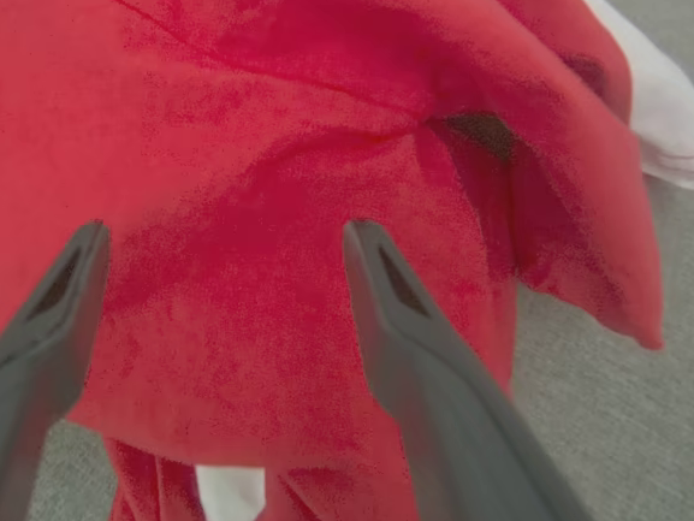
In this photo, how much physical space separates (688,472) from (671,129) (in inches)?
4.23

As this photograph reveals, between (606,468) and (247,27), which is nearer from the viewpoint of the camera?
(247,27)

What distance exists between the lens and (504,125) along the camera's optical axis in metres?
0.157

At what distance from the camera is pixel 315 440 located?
4.78 inches

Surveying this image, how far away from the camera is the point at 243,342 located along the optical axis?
0.123 metres

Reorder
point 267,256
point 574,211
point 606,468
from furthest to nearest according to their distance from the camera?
point 606,468
point 574,211
point 267,256

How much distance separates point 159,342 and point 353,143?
0.211ft

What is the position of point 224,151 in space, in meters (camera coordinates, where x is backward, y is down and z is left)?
(-0.128, -0.025, 0.027)

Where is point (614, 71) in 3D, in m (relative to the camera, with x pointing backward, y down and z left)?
(-0.188, -0.056, -0.078)

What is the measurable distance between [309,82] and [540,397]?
0.124 meters

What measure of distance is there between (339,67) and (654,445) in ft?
0.503

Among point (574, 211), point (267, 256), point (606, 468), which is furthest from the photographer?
point (606, 468)

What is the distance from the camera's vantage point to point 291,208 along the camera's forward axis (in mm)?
133

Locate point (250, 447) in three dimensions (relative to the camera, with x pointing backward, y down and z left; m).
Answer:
(-0.119, 0.038, 0.020)

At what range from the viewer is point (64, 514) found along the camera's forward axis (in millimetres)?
156

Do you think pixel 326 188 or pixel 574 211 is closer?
pixel 326 188

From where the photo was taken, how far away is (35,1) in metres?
0.126

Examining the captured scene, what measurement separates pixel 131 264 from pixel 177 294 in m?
0.012

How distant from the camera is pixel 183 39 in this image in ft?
0.430

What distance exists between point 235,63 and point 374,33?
3.3cm

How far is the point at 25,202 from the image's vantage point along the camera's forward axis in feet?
0.406

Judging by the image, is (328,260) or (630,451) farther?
(630,451)

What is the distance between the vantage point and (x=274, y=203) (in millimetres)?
132
